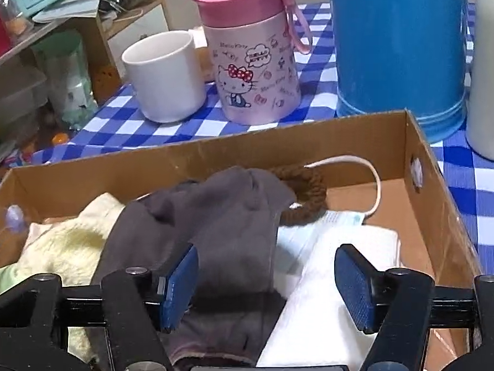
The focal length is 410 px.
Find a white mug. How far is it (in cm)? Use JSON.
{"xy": [165, 75], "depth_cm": 41.8}
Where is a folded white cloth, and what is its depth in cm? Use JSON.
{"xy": [323, 319], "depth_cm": 18.9}
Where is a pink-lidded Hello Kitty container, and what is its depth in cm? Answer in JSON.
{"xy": [251, 58], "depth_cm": 38.2}
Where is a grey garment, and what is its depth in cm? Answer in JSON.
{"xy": [223, 219], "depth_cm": 20.9}
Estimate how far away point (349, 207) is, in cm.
30.5
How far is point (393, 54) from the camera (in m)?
0.32
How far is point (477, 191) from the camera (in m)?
0.30
